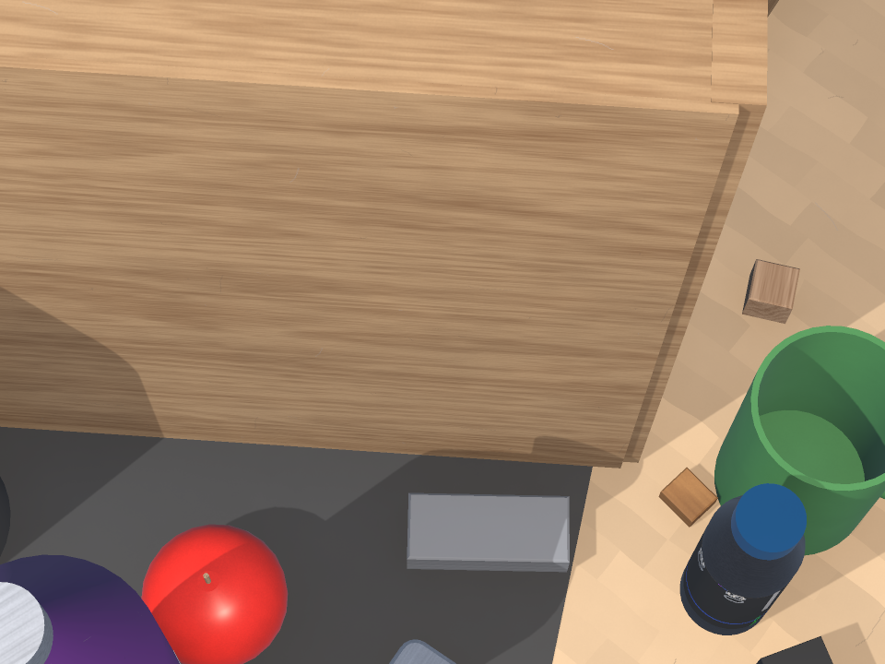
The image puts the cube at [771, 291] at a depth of 0.977 meters.
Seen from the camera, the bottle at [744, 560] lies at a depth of 0.837 meters.
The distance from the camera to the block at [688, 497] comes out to 0.950 meters.
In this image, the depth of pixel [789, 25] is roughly 1.057 meters.
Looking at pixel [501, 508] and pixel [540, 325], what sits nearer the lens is pixel [540, 325].
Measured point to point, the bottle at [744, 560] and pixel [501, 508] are 0.142 meters apart.
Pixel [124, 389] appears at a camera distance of 0.903 meters.
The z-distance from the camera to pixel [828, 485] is 0.846 meters.
